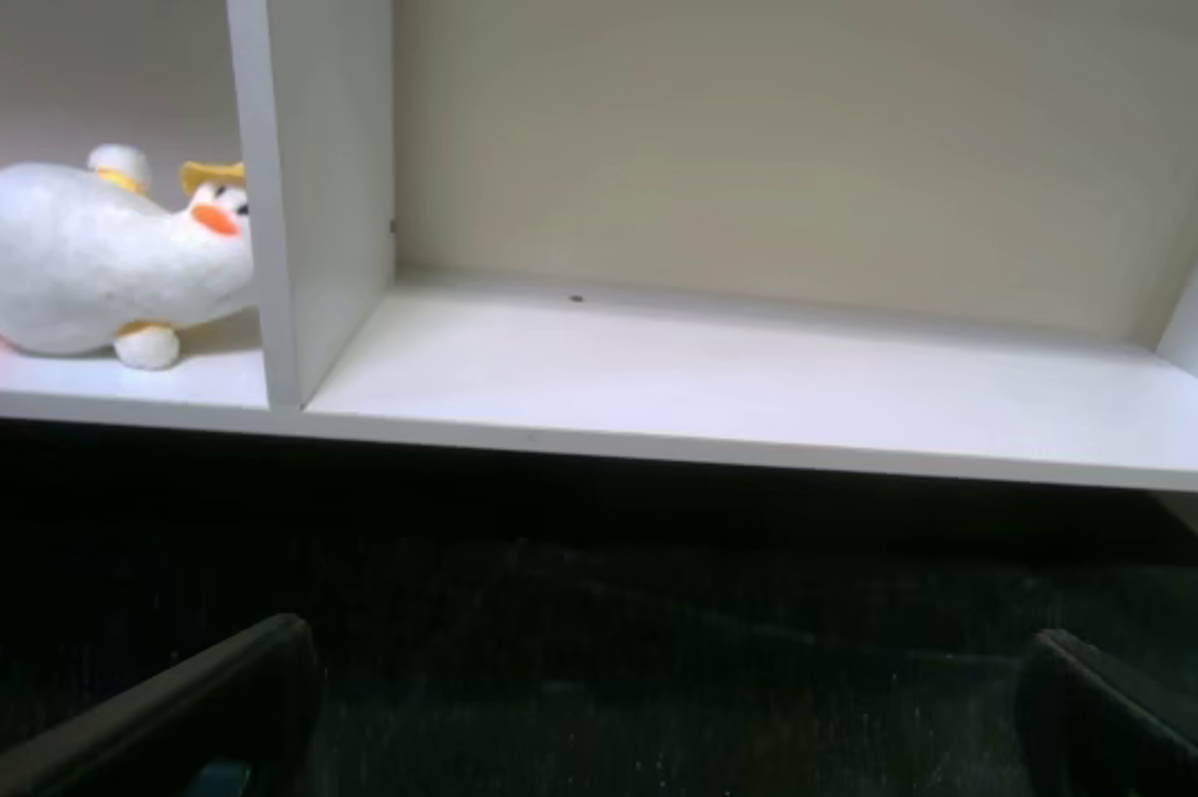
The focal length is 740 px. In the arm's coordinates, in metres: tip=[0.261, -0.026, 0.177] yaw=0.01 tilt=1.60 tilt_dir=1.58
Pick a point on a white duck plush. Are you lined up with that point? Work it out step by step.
White duck plush: at (97, 269)
Spot straight below the gripper: below the picture
Offset right in the picture ≈ -0.227 m
Offset up in the picture ≈ 0.201 m
Picture right, in the arm's axes = (cos(yaw), sin(yaw)) = (cos(0.01), sin(0.01)) = (1.000, 0.010)
Picture up, in the arm's axes = (-sin(yaw), cos(yaw)) = (-0.010, 1.000)
Move = offset right × picture right + offset up × picture up = -0.227 × (1.000, 0.010) + 0.201 × (-0.010, 1.000) = (-0.229, 0.199) m
Goal = tip + move = (0.261, -0.026) + (-0.229, 0.199) = (0.032, 0.173) m
Distance to move = √((-0.229)² + 0.199²) = 0.303 m
Lined up (within 0.02 m)? 0.303 ≥ 0.02, so no
